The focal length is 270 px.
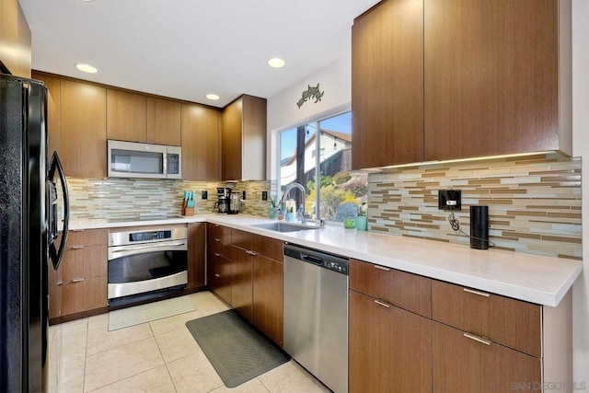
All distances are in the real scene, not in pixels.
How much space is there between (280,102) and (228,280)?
6.59 feet

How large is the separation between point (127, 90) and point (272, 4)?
7.22ft

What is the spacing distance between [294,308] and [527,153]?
4.90 feet

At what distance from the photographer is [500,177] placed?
1.38 m

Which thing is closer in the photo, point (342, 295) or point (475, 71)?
point (475, 71)

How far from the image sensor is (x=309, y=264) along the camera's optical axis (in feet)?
5.47

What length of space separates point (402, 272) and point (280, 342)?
3.95 feet

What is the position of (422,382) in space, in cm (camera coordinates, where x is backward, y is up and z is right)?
(-110, -76, 53)

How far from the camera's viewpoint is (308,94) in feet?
8.61

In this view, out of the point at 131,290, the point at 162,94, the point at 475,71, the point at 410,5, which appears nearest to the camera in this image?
the point at 475,71

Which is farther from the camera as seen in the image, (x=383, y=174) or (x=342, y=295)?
(x=383, y=174)

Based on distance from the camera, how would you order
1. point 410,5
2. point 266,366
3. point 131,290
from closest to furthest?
point 410,5 → point 266,366 → point 131,290

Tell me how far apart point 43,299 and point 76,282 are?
1629 millimetres

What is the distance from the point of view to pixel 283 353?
198 centimetres

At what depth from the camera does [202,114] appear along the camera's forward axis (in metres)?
3.54

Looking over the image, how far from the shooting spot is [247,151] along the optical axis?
127 inches

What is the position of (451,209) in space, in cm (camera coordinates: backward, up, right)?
(-158, -8, 92)

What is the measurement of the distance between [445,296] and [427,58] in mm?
1149

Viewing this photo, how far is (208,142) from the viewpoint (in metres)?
3.58

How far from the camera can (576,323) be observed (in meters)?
1.15

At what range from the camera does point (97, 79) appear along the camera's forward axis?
107 inches

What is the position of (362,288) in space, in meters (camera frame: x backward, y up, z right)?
(-1.34, -0.46, 0.34)

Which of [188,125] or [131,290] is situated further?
[188,125]
